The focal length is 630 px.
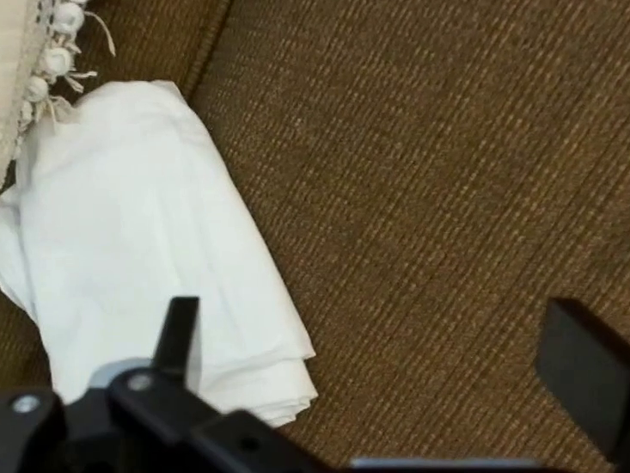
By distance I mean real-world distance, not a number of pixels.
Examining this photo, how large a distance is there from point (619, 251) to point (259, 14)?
208 millimetres

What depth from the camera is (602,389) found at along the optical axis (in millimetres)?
139

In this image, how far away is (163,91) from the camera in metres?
0.338

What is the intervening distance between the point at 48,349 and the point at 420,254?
199mm

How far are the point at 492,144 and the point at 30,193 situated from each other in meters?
0.236

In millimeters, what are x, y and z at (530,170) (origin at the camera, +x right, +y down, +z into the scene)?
(94, -29, 291)

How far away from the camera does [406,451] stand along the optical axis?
0.308 m

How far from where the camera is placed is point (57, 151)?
0.326m

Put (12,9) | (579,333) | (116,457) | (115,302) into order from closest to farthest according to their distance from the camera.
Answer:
(116,457) < (579,333) < (12,9) < (115,302)

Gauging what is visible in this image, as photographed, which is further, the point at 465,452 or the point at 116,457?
the point at 465,452

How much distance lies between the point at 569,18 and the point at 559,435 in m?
0.181

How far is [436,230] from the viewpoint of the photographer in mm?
302

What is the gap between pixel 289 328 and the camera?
1.022 ft

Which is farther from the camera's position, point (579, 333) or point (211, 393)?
point (211, 393)

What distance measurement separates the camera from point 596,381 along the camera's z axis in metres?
0.141

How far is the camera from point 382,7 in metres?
0.310

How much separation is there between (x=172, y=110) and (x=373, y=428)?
0.638 ft

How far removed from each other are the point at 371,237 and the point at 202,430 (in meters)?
0.224

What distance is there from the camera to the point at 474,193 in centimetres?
29.7

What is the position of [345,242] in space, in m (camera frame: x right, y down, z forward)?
(0.014, 0.003, 0.315)

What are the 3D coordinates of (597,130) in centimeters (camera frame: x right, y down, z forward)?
(11.9, -4.5, 28.3)

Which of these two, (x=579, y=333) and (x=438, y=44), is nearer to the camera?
(x=579, y=333)

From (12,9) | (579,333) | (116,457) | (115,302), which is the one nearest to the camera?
(116,457)
